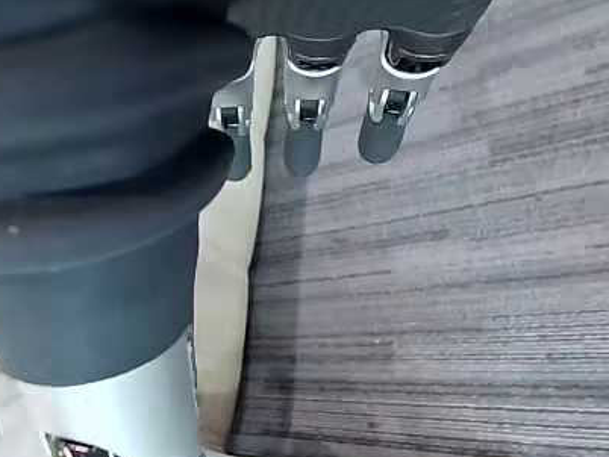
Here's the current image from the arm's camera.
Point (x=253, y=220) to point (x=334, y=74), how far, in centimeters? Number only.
44

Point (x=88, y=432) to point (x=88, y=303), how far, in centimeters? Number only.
2

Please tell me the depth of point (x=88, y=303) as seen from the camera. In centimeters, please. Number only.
6

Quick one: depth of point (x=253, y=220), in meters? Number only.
0.59

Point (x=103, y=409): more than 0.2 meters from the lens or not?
no

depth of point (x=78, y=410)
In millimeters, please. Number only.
63

